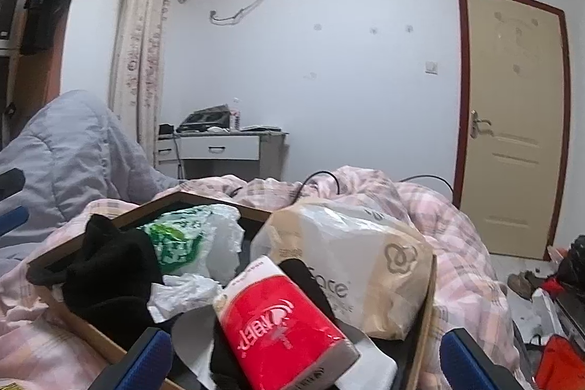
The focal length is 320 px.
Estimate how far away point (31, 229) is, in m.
0.390
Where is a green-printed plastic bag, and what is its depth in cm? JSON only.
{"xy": [199, 239], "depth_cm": 24.8}
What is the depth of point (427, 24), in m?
1.742
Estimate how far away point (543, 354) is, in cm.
84.1
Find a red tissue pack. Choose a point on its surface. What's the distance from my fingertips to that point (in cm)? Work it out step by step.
Where the fingertips would meet: pixel (304, 331), depth ≈ 12.9 cm
Red tissue pack: pixel (289, 349), depth ≈ 14.5 cm
Forward = object depth - fingertip depth = 14.5 - 12.9 = 1.6 cm
Right of the fingertips ≈ -0.7 cm
Down from the fingertips ≈ 1.4 cm
Distance = sqrt(forward^2 + right^2 + down^2) = sqrt(1.6^2 + (-0.7)^2 + 1.4^2) = 2.2 cm
